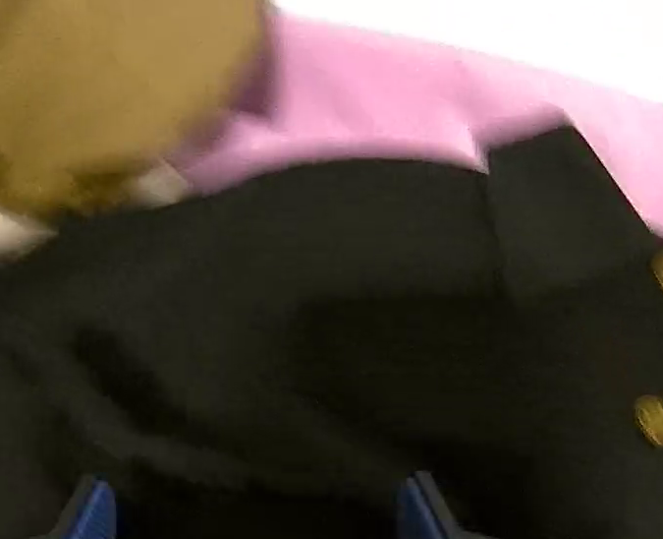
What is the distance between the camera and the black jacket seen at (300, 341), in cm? 18.9 centimetres
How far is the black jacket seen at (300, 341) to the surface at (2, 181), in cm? 14.6 centimetres
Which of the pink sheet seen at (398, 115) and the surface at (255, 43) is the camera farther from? The pink sheet seen at (398, 115)
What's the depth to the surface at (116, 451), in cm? 15.5 centimetres
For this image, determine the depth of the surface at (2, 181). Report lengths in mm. 227 millimetres
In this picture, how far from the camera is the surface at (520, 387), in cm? 17.7 centimetres
